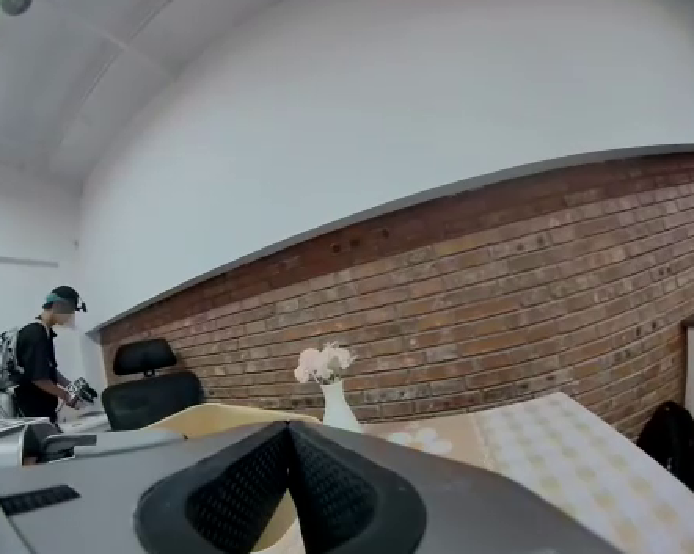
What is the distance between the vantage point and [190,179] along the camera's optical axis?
1.04 metres

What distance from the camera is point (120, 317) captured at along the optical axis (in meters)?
1.23

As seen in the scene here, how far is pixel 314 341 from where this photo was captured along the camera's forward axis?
93.6cm

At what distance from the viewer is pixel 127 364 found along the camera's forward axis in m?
0.86

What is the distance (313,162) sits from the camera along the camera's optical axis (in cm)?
86.9

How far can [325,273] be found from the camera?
96.1 cm

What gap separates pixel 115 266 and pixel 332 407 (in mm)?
1781

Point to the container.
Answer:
[209, 418]

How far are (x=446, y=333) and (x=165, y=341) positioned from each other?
4.529ft

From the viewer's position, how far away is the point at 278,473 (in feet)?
0.27

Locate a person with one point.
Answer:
[41, 360]

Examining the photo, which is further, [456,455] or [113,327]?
[113,327]

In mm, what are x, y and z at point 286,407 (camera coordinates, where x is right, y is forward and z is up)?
(-248, 925, -575)

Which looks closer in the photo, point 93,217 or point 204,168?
point 204,168

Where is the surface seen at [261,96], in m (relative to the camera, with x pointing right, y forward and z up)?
(-0.366, 0.982, 0.899)

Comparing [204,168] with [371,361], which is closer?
[371,361]

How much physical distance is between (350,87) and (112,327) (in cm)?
239.3

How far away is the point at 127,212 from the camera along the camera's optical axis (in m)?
1.21

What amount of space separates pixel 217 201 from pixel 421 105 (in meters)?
0.92
